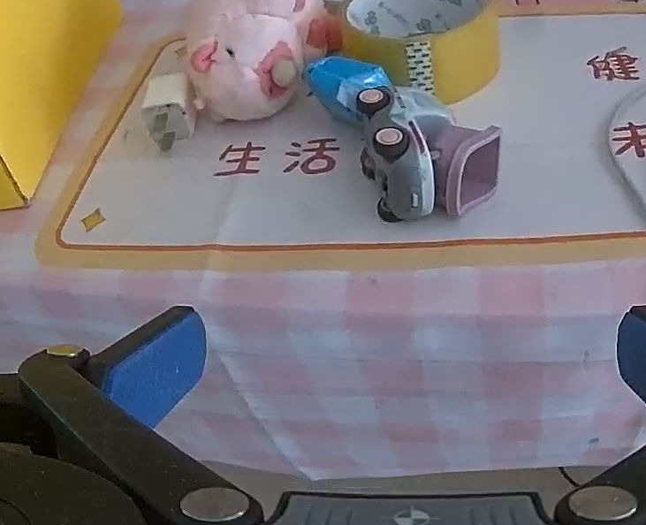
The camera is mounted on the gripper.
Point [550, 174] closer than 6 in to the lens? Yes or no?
no

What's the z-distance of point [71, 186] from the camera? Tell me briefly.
The camera is separated from point [71, 186] by 13.7 in.

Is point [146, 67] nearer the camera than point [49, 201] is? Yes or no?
no

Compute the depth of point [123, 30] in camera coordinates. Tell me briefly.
The camera is separated from point [123, 30] by 18.2 in.

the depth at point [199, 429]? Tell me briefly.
Measured from the camera, point [199, 429] is 14.9 in away.

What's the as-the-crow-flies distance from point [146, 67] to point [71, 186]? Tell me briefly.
Taking depth into account, point [146, 67] and point [71, 186] are 4.5 in apart.

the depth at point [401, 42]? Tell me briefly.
Measured from the camera, point [401, 42] is 12.2 in away.

